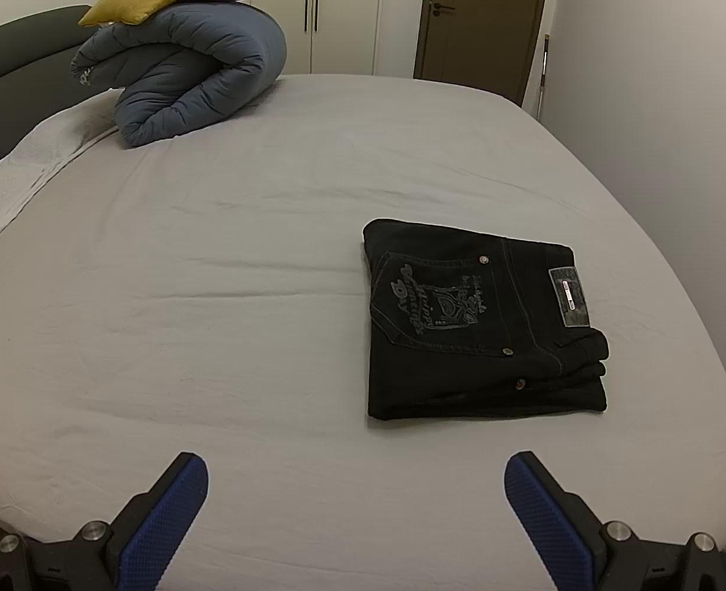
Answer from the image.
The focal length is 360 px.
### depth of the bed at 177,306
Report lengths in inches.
Roughly 16.5 inches from the viewpoint.

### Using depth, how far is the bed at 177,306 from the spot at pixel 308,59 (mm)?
They're about 2650 millimetres apart.

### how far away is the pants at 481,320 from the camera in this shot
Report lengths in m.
Estimated at 0.393 metres.

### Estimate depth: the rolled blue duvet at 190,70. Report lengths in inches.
The camera is 30.7 inches from the rolled blue duvet at 190,70.

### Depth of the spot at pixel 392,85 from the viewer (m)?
About 1.309 metres.

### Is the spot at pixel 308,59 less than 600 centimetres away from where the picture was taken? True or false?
true

